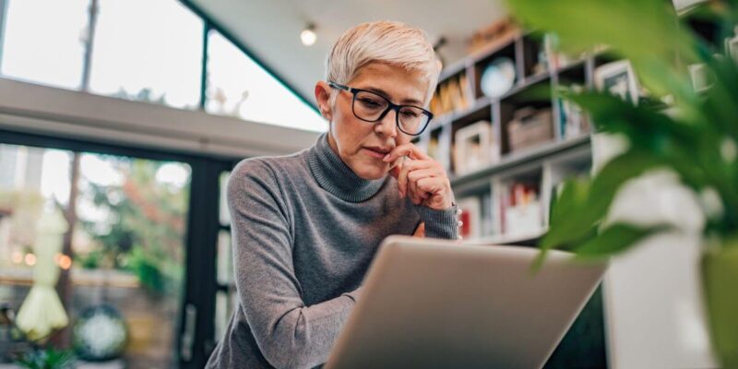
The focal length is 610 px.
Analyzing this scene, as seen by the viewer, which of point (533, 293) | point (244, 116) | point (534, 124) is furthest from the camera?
point (244, 116)

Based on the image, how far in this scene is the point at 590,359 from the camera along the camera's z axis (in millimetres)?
2559

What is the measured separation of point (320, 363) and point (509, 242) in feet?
7.81

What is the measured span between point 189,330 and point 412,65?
355 centimetres

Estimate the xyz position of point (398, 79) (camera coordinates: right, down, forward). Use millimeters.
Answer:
(54, -190, 1104)

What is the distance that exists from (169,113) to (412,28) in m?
3.56

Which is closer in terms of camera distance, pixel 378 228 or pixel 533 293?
pixel 533 293

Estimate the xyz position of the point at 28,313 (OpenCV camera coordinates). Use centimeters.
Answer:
(-213, 80, 381)

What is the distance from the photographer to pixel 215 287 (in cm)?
430

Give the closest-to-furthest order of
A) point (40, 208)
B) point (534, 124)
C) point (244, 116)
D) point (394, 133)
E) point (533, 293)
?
point (533, 293) → point (394, 133) → point (534, 124) → point (40, 208) → point (244, 116)

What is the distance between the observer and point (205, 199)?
4414 mm

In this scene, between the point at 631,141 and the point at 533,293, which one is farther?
the point at 533,293

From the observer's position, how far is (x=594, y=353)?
255cm

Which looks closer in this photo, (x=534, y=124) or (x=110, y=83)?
(x=534, y=124)

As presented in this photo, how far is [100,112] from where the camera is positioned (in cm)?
406

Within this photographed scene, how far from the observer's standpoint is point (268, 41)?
478 centimetres

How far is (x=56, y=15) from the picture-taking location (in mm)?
4238

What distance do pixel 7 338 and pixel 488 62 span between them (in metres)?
3.40

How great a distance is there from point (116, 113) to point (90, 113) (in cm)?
16

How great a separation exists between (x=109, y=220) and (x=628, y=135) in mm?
4214

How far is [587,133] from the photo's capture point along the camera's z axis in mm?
2803

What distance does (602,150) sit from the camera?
102 inches

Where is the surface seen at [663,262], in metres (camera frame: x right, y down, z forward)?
(1.09, 0.29, 2.25)
